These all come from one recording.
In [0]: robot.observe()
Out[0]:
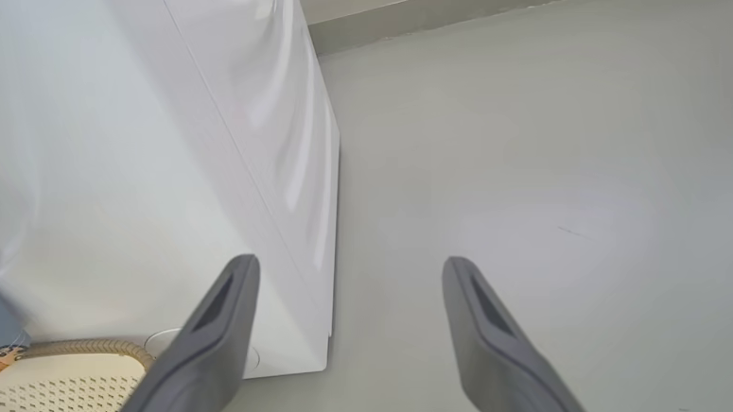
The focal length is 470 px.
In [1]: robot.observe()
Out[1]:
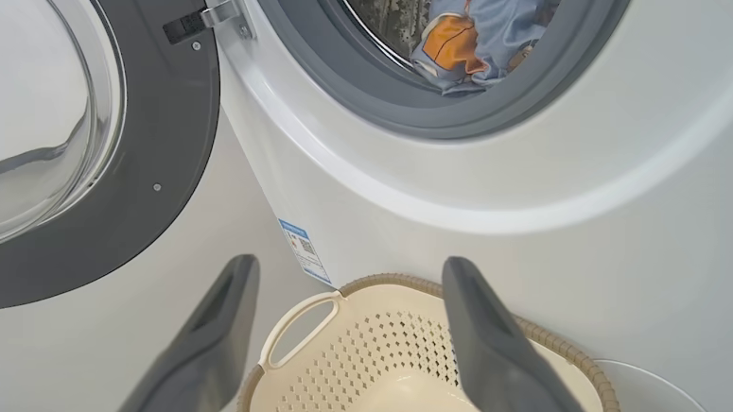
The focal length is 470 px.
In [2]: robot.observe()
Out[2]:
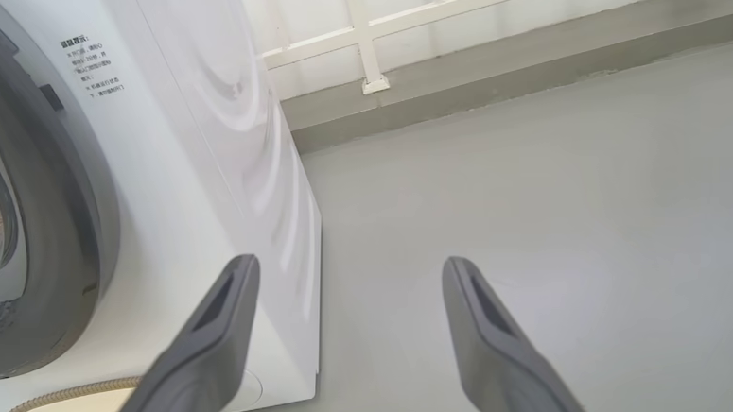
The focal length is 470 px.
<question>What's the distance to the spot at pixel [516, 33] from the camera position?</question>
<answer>54.4 in.</answer>
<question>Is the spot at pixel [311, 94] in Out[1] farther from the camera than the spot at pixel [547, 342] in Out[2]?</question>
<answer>Nope.</answer>
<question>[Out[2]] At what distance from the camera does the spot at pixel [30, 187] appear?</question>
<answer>13.5 in.</answer>
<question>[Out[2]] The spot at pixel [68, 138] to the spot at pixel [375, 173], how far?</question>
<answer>30.5 in.</answer>
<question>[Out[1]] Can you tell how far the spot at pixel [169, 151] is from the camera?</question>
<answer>18.4 in.</answer>
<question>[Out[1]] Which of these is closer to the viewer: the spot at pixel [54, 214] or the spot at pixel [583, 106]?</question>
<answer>The spot at pixel [583, 106].</answer>
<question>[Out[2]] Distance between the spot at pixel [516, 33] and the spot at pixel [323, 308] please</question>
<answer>40.9 in.</answer>
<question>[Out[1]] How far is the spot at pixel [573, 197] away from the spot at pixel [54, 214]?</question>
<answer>18.0 in.</answer>
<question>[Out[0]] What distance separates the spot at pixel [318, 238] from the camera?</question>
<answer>20.5 in.</answer>
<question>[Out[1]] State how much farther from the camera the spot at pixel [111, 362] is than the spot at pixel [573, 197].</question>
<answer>14.2 in.</answer>
